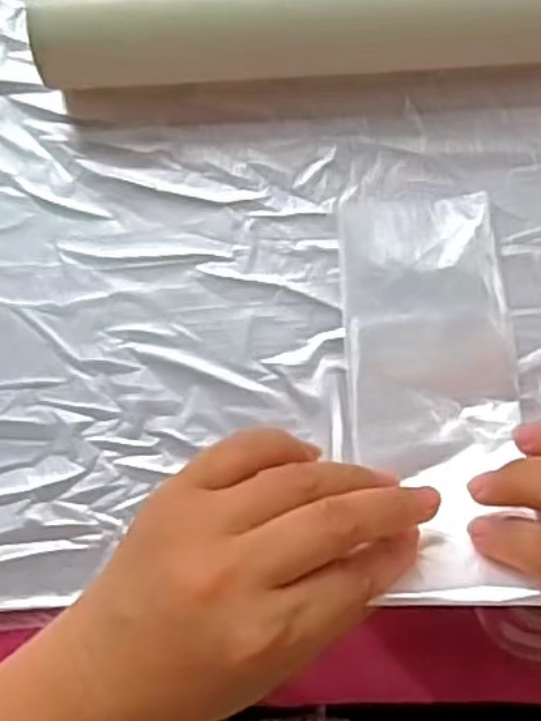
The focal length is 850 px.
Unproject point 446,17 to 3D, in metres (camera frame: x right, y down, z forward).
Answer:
(0.070, -0.137, 0.339)

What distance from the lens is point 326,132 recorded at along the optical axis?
1.113 ft

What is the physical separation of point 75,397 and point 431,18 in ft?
0.677

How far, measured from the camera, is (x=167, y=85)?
33.9 centimetres

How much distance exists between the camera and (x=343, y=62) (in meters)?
0.339

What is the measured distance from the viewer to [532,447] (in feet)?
0.880

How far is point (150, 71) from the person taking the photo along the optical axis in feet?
1.105

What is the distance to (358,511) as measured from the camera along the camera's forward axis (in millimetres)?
259

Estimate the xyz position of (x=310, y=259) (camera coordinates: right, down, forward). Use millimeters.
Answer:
(16, -39, 332)

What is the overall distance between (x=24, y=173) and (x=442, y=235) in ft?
0.555

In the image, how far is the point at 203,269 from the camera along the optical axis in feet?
1.104

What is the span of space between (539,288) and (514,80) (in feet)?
0.280

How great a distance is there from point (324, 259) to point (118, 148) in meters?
0.095

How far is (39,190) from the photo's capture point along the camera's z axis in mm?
347

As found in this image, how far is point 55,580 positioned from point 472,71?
25.8 centimetres

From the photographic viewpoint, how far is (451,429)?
0.316 m

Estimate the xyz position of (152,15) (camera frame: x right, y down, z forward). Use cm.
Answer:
(-4.5, -13.2, 33.0)

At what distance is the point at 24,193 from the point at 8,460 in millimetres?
107
